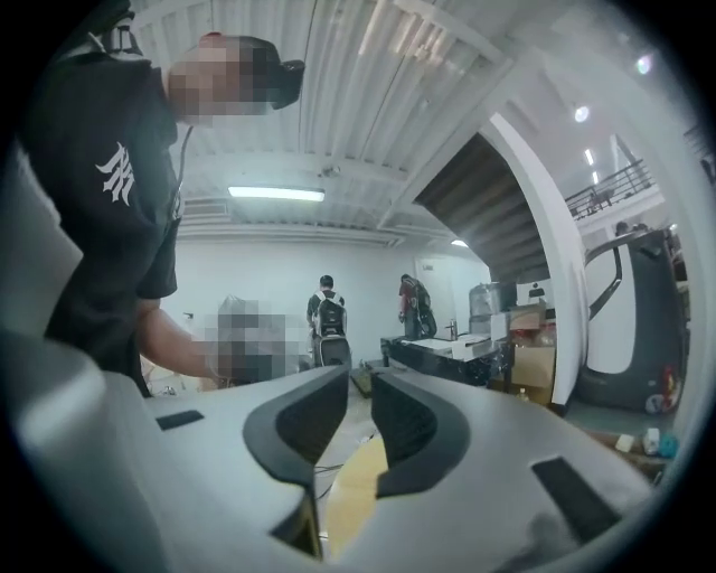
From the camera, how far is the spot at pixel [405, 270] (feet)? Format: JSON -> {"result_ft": 11.7}
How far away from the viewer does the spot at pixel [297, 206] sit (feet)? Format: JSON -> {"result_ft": 8.3}
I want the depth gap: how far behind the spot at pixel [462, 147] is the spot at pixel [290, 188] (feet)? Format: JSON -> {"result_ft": 1.5}
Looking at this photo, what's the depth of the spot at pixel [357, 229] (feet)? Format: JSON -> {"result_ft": 9.8}
